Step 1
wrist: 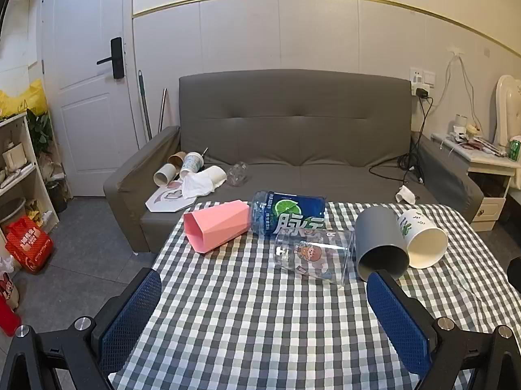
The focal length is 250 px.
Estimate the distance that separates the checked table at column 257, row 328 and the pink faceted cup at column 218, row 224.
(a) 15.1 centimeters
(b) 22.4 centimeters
a
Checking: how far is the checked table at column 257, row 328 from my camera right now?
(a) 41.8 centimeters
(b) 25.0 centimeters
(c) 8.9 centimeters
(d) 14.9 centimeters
b
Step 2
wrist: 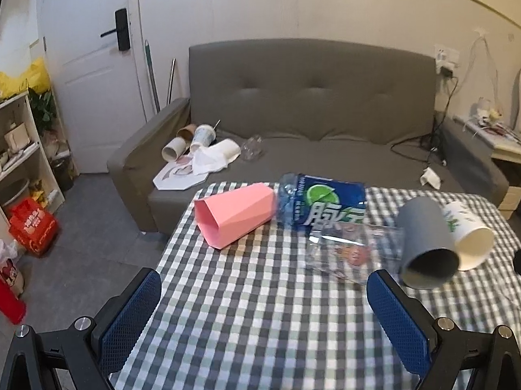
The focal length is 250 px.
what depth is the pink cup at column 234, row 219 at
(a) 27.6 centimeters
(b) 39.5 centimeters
a
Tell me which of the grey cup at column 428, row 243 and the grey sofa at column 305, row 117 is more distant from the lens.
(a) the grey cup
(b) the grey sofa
b
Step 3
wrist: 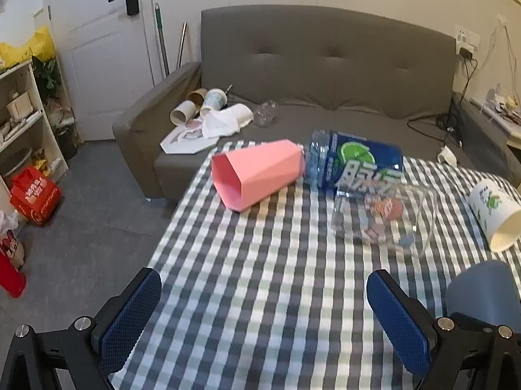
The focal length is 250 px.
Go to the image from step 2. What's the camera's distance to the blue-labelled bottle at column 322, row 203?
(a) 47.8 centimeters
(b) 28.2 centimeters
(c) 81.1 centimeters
b
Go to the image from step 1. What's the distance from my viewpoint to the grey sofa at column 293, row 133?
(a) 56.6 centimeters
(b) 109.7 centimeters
b
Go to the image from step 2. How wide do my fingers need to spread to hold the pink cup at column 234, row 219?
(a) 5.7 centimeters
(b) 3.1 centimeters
a
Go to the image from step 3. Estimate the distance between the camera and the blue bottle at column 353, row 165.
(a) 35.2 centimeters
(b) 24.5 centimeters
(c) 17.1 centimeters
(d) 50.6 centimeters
b
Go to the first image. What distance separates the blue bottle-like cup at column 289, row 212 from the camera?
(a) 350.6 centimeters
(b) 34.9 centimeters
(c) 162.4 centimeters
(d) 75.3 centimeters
b
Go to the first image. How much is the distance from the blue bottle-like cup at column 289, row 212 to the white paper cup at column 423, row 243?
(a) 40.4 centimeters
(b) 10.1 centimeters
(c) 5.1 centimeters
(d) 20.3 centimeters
d
